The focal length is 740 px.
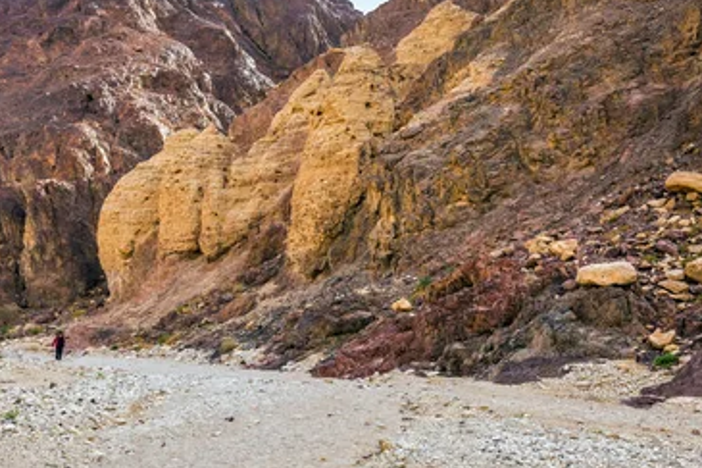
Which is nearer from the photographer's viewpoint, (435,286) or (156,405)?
(156,405)

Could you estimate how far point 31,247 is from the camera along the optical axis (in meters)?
60.1

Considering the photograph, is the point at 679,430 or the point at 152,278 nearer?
the point at 679,430

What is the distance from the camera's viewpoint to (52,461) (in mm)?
10847

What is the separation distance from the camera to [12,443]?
38.5 feet

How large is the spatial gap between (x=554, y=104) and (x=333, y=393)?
16876mm

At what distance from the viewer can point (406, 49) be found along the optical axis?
4464 cm

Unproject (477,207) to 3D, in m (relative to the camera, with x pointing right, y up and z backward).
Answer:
(4.73, 1.03, -27.98)

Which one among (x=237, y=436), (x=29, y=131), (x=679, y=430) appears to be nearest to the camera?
(x=679, y=430)

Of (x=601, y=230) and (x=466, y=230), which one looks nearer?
(x=601, y=230)

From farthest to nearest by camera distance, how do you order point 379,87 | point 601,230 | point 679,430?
point 379,87
point 601,230
point 679,430

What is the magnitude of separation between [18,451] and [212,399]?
5.54m

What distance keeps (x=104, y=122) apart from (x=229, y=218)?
111ft

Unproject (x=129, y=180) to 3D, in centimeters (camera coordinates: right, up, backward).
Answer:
(-1526, 373, -5070)

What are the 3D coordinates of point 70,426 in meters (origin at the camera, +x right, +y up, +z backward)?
(-4.93, -3.36, -13.19)

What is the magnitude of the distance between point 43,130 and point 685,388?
216 feet

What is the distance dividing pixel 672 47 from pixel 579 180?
21.7 ft

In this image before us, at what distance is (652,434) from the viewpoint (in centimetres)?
1040

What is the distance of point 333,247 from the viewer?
3413cm

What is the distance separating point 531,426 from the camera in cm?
1131

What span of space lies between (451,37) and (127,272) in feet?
83.9

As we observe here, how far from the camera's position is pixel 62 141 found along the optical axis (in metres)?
66.4

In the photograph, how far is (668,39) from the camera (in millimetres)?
27736
